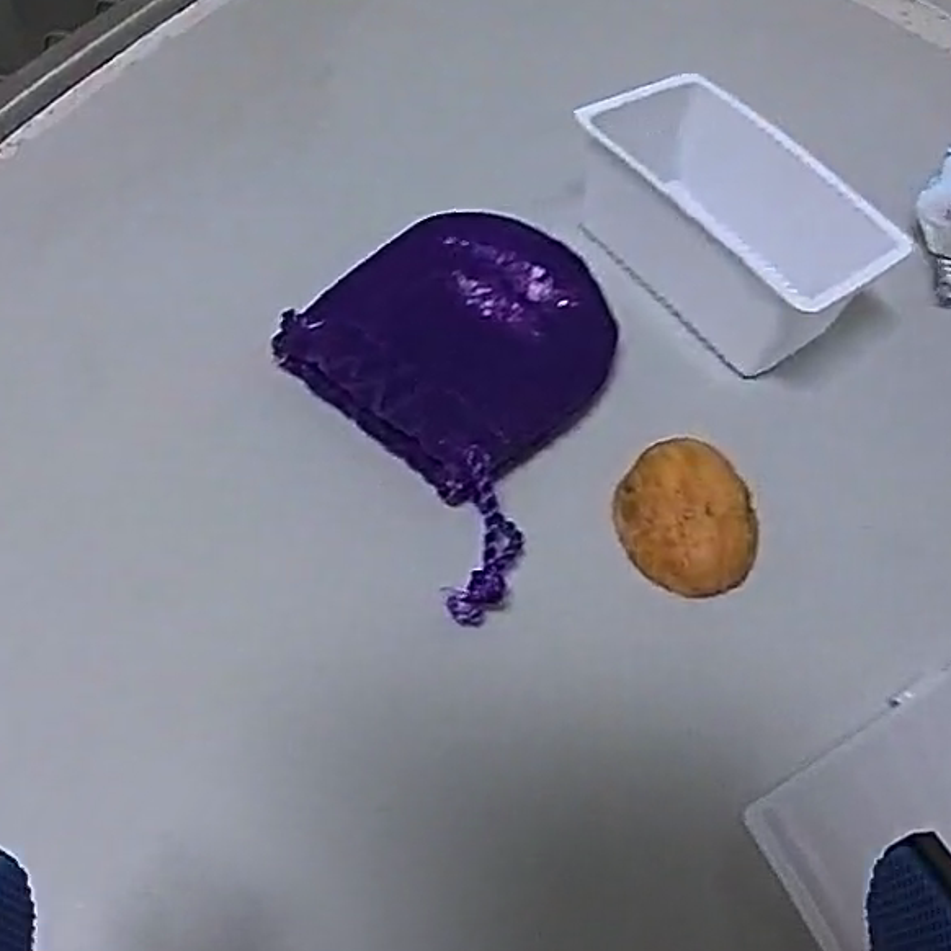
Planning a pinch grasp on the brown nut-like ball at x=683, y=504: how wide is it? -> 3.0 centimetres
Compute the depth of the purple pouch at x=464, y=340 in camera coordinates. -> 22.1 centimetres
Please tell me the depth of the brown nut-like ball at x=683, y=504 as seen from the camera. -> 20.9 centimetres
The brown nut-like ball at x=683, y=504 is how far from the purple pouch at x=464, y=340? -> 6.1 centimetres
